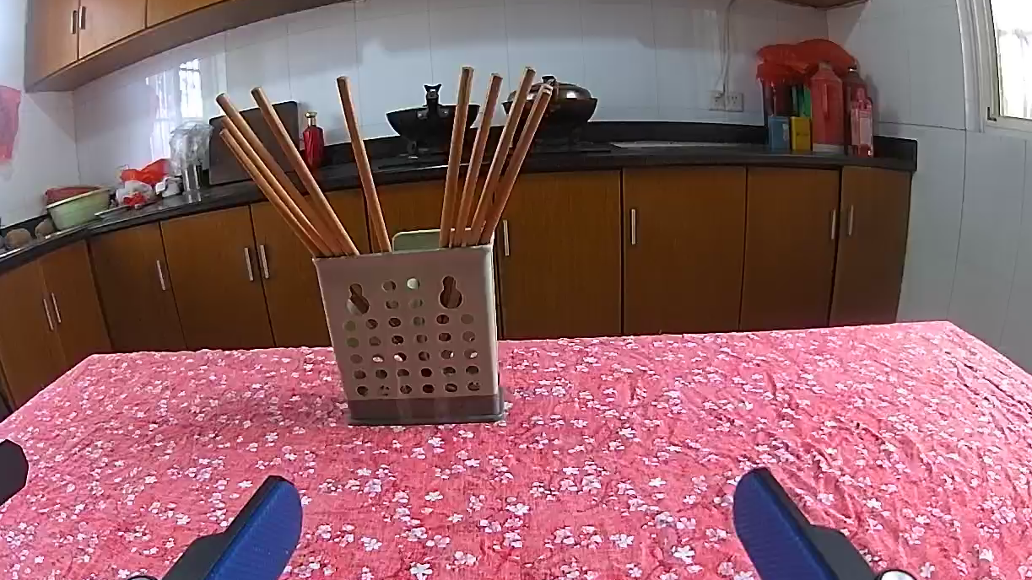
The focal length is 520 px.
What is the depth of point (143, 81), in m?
1.748
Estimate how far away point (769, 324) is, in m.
1.681
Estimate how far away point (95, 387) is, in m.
0.482
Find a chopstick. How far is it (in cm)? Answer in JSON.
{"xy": [451, 196], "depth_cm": 33.8}
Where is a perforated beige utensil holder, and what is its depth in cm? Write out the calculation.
Location: (409, 318)
Edges: (333, 343), (496, 332)
Span in pixels = √((496 − 333)² + (343 − 332)²) = 163 px
Real span ≈ 12.8 cm
Distance = focal length × real span ÷ span in pixels = 520 × 12.8 ÷ 163 = 40.8 cm
